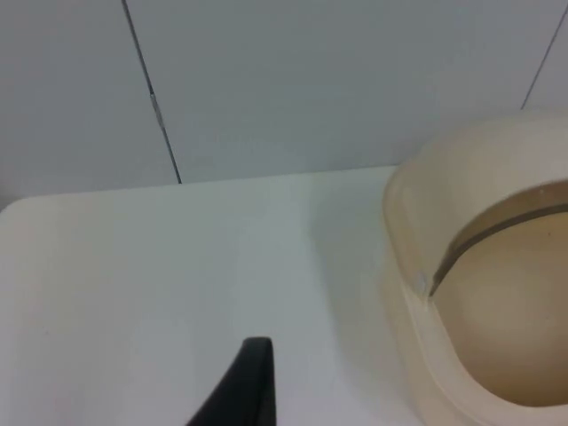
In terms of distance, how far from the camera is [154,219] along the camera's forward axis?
0.640 metres

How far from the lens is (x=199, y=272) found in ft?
1.957

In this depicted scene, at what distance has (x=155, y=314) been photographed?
22.36 inches

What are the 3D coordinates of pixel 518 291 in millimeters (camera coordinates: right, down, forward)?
(241, 72, 572)

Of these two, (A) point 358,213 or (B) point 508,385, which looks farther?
(A) point 358,213

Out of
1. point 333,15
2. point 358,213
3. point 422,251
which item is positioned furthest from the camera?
point 358,213

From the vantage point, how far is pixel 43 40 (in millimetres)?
476

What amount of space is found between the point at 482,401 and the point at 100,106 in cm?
43.6

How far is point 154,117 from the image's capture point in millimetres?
569

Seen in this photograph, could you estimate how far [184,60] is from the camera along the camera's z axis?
51.3 centimetres

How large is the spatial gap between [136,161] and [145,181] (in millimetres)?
39

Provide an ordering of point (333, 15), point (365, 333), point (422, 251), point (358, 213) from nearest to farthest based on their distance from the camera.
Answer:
point (422, 251)
point (333, 15)
point (365, 333)
point (358, 213)

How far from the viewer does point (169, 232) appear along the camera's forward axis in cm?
62.9

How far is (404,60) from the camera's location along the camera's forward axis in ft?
1.792

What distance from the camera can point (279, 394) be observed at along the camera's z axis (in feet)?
1.699

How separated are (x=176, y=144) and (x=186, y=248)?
118mm

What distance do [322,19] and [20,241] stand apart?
414 millimetres

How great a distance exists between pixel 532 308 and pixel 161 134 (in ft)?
1.406

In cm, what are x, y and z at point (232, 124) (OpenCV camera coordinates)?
(-5.9, -10.7, 59.2)

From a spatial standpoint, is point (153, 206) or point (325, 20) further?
point (153, 206)

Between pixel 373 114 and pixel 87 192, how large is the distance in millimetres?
352

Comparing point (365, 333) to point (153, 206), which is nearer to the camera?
point (365, 333)

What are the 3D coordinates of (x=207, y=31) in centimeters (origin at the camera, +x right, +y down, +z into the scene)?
(-7.1, -17.1, 48.8)
